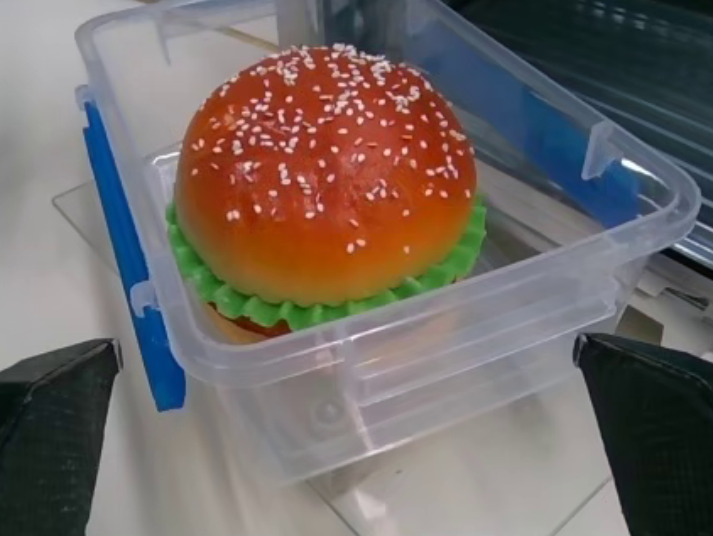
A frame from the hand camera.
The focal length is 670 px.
Give me the range from the camera to point 193,433. Use cm. Number only. 22.8
Give me the range from the camera to point 320,313. Use cm. Number only. 18.1
Give me the range from the camera to point 58,530. Use cm. Number only. 7.4
Give me the range from the camera to the sesame-bun burger at pixel 326,188. Use cm. Number only. 17.4
